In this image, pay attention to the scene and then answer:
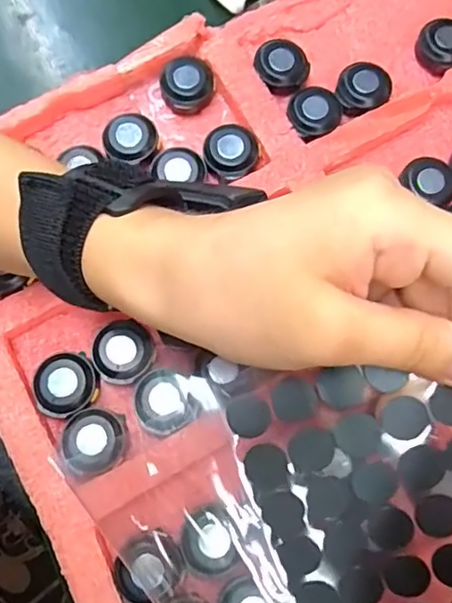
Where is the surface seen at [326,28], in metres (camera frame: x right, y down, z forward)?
(0.059, -0.158, 0.324)

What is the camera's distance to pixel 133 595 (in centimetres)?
23.7

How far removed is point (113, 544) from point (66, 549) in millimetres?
20

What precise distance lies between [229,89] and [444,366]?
0.209 metres

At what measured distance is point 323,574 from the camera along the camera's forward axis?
0.233 m

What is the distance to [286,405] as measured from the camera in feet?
0.766

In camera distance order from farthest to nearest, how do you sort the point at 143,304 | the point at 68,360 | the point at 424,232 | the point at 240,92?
the point at 240,92
the point at 68,360
the point at 143,304
the point at 424,232

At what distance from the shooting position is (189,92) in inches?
11.92

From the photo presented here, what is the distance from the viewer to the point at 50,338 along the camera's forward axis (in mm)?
281

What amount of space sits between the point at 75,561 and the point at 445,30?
32.9cm

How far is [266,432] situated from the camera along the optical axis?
0.234 m

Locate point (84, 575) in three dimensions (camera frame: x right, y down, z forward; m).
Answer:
(-0.060, 0.118, 0.241)

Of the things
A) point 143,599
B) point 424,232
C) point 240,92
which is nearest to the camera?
point 424,232

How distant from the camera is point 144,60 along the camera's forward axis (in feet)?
1.017

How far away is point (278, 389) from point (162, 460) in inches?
2.53

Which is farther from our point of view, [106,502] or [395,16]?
[395,16]

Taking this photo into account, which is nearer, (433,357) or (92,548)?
(433,357)

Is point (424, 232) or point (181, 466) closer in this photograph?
point (424, 232)

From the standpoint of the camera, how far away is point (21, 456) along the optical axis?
0.254 metres

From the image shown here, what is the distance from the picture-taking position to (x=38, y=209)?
18.8 cm

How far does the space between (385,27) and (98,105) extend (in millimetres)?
172

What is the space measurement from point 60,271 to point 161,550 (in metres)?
0.132

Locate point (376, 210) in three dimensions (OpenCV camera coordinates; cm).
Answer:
(3.8, -2.3, 13.9)
